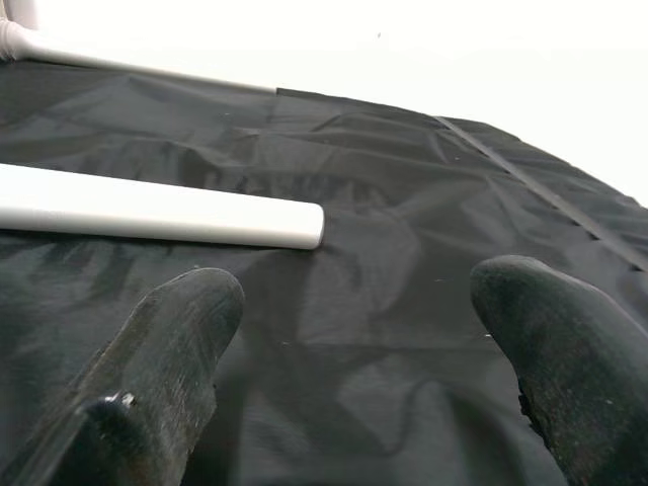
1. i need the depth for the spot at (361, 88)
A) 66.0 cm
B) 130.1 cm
A
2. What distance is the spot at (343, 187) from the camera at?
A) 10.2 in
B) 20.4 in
A
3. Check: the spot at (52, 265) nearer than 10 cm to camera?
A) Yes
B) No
B
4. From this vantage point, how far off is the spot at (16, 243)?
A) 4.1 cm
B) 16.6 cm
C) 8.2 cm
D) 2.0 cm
B
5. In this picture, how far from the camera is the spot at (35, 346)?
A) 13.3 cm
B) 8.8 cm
A
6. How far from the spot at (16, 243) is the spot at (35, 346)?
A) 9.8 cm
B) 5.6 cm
B
